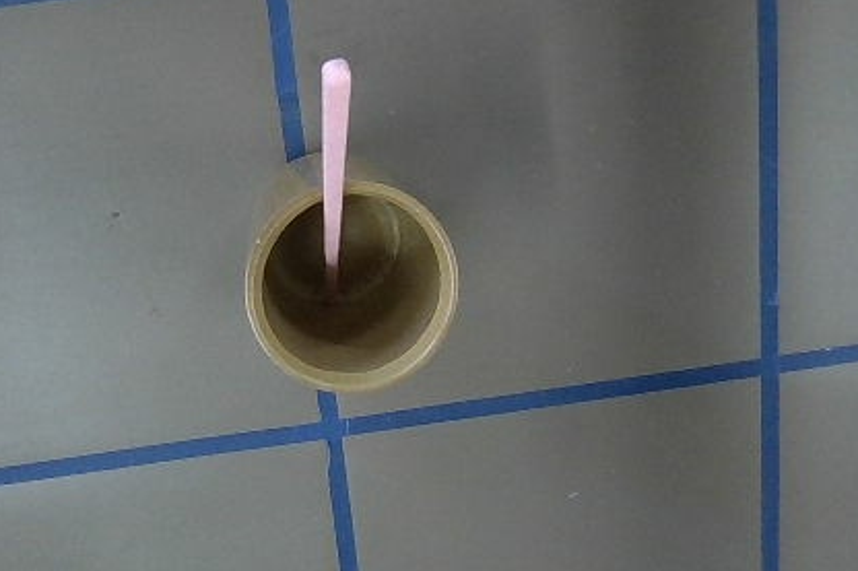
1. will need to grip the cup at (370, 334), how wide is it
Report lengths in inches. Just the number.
3.1
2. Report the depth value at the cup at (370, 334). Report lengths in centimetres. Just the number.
42.3
